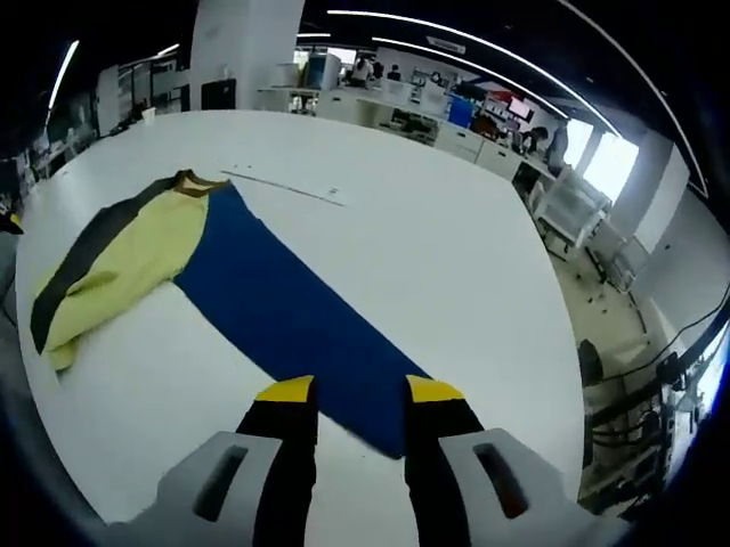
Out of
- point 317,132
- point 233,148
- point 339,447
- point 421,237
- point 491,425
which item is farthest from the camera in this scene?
point 317,132

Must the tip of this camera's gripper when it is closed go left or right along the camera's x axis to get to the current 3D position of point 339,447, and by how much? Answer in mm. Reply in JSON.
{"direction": "left", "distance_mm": 27}

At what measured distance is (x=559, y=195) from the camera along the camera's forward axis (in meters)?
1.313

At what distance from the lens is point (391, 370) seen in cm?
20.9

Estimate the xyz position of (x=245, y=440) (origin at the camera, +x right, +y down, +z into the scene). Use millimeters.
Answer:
(-35, 51, 55)

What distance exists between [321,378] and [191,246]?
0.232 m

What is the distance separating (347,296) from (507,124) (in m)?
5.176

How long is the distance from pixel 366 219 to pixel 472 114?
6.992ft

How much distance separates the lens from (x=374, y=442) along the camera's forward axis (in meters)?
0.160

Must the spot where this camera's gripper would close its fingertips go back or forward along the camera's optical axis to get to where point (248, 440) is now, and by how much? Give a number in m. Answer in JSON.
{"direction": "back", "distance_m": 0.072}

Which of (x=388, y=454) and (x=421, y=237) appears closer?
(x=388, y=454)

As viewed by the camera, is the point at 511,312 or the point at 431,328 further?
the point at 511,312

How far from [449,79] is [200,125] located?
5.685 metres

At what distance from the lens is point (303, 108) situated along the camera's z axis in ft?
10.714

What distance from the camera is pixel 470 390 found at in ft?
0.671

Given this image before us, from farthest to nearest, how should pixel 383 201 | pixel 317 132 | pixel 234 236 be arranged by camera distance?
pixel 317 132 > pixel 383 201 > pixel 234 236

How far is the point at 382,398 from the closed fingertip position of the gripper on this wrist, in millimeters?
80

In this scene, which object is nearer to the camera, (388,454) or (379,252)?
(388,454)

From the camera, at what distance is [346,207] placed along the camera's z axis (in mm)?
381

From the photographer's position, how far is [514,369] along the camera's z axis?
0.226 m

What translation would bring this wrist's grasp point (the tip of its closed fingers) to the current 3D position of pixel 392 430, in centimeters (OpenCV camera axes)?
(1.6, 7.4, 4.2)

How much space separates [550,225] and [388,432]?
6.340ft

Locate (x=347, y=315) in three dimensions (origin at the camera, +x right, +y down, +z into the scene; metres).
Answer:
(-0.012, 0.041, 0.243)

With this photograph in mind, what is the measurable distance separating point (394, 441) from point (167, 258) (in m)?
0.318

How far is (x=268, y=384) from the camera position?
0.181 m

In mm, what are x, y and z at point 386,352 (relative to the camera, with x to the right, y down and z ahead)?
(25, 74, 221)

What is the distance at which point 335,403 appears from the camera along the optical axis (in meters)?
0.180
